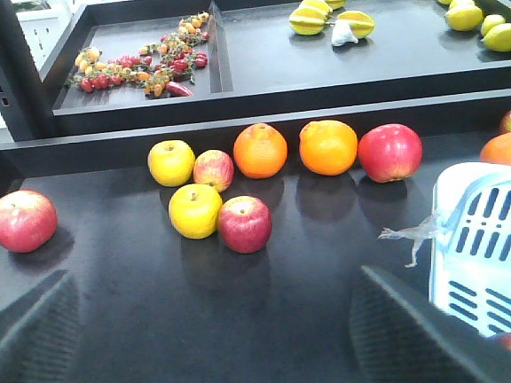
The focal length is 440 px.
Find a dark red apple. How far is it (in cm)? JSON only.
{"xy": [23, 217], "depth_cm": 62.7}
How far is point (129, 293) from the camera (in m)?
0.590
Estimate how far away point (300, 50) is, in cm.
113.4
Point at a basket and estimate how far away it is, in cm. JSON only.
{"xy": [470, 270], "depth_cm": 55.9}
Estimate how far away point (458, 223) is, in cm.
40.9
